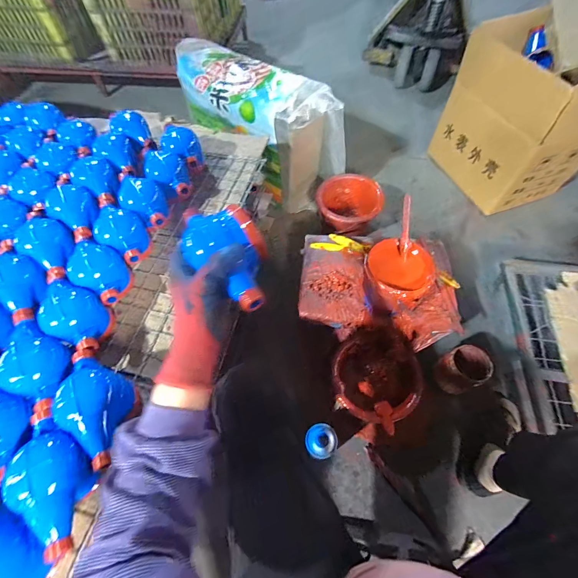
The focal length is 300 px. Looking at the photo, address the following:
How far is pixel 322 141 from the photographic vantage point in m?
0.946

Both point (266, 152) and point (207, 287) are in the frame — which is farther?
point (266, 152)

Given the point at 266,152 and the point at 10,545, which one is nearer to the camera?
the point at 10,545

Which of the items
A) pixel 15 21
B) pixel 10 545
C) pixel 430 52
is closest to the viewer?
pixel 10 545

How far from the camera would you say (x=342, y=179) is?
1.001 meters

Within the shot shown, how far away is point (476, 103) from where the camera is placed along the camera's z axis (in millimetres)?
910

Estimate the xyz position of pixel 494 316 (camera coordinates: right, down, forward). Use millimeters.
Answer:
(590, 80, 858)

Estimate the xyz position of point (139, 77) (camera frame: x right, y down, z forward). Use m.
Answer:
(-0.789, -1.112, 1.570)

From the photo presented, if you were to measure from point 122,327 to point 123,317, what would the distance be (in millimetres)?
17

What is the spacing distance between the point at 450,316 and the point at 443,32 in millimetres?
1204

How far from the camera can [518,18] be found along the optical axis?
891 mm

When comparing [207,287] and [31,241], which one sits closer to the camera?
[207,287]

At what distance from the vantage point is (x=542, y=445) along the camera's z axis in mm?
533

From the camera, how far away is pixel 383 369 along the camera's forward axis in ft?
2.496

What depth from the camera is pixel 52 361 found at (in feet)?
1.403

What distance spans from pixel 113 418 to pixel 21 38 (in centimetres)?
215.7

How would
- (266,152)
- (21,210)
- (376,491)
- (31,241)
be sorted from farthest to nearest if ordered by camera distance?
(266,152)
(376,491)
(21,210)
(31,241)

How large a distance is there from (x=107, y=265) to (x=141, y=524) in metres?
0.379

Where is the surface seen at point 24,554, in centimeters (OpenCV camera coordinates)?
(-27.8, 28.0, 31.4)

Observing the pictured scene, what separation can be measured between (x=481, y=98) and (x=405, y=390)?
0.874 meters

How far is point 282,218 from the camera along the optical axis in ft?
3.661

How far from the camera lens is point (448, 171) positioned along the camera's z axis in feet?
3.654

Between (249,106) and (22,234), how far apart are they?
626 millimetres
